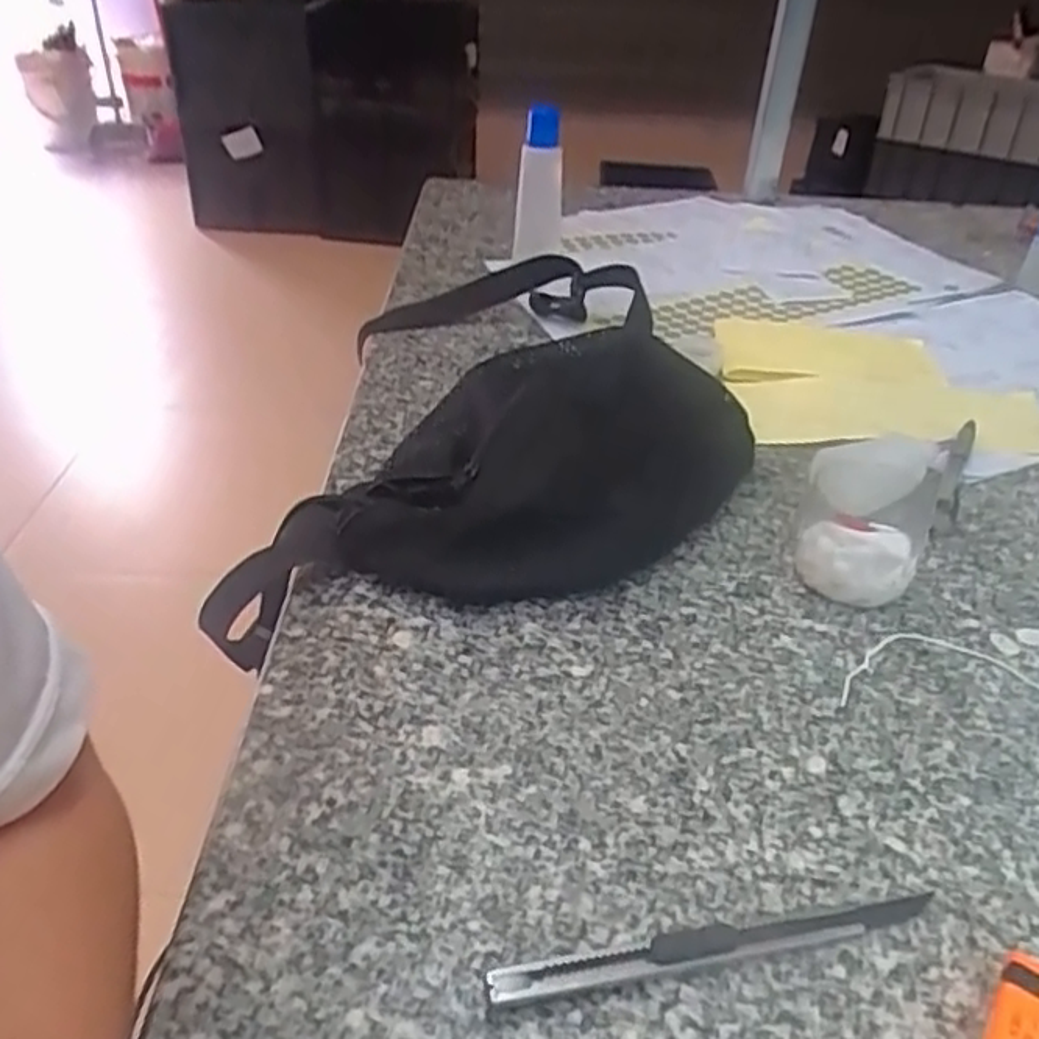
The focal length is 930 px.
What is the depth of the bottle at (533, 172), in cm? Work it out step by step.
Edge pixels: (547, 104), (535, 255)
Physical size across the line of sight ≈ 12.4 cm
Size in pixels = √((547 - 535)² + (255 - 104)²) = 151 px
Distance = focal length × physical size / size in pixels = 930 × 12.4 / 151 = 76.4 cm
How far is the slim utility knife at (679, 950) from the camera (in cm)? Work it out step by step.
Edge pixels: (487, 992), (931, 900)
Physical size across the line of sight ≈ 14.4 cm
Size in pixels = √((931 - 487)² + (992 - 900)²) = 453 px
Distance = focal length × physical size / size in pixels = 930 × 14.4 / 453 = 29.6 cm
